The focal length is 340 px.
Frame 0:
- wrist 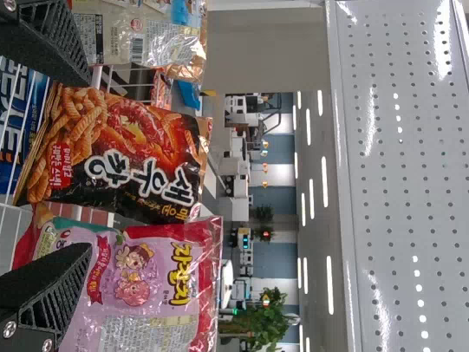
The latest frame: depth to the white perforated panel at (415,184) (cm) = 42
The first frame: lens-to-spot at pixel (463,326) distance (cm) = 37
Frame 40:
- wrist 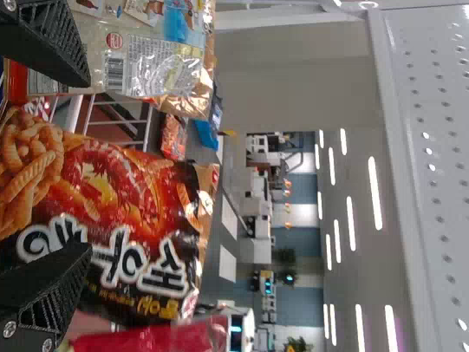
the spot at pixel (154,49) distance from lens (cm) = 33
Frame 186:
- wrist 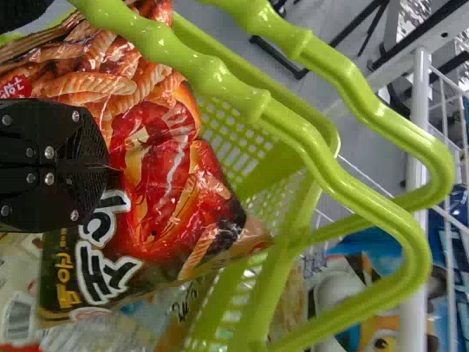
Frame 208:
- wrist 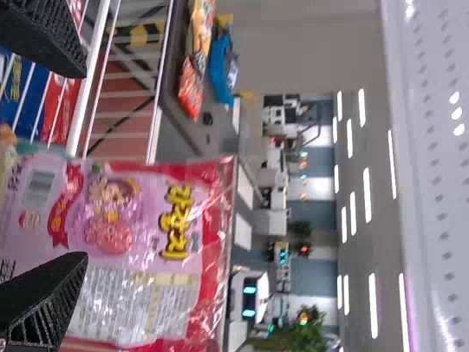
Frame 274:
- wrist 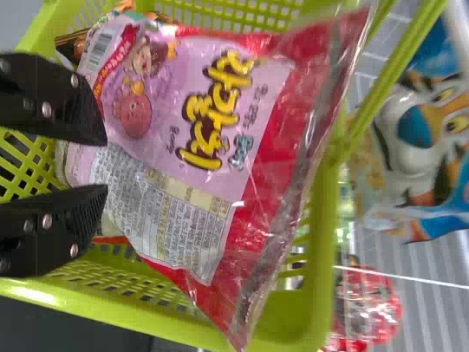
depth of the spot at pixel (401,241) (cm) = 44
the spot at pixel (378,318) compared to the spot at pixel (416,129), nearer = spot at pixel (416,129)
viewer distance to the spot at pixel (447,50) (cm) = 37
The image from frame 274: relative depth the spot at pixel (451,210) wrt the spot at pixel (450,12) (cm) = 15
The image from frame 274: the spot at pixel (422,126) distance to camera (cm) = 37
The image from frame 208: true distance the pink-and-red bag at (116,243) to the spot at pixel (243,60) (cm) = 203
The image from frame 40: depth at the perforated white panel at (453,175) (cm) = 31
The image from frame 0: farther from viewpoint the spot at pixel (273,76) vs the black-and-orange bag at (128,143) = spot at pixel (273,76)
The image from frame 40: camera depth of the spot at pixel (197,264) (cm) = 26
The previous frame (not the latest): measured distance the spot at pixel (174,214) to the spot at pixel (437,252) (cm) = 21
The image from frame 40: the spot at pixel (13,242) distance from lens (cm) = 22
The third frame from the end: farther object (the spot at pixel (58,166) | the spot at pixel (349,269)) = spot at pixel (349,269)
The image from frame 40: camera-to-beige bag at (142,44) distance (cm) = 32
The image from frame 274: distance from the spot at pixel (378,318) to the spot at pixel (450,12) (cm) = 40
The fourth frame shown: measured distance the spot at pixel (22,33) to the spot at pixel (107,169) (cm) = 16
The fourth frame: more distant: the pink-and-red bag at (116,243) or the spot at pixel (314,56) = spot at pixel (314,56)
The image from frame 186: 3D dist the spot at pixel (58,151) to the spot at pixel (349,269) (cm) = 34
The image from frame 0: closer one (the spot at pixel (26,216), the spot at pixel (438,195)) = spot at pixel (26,216)
